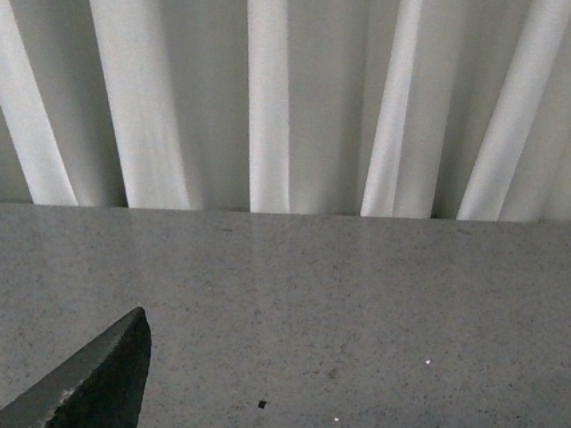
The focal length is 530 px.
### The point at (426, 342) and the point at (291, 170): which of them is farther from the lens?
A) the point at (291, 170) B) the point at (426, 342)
A) the point at (291, 170)

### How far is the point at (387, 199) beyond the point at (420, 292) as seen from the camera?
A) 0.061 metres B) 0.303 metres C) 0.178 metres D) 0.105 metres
D) 0.105 metres

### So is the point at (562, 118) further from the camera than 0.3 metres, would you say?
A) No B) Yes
B) Yes

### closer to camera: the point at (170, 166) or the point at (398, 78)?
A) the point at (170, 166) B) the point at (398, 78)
B) the point at (398, 78)

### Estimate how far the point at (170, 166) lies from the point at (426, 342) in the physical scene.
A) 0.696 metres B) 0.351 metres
B) 0.351 metres

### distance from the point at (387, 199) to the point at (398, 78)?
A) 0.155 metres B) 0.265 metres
A) 0.155 metres

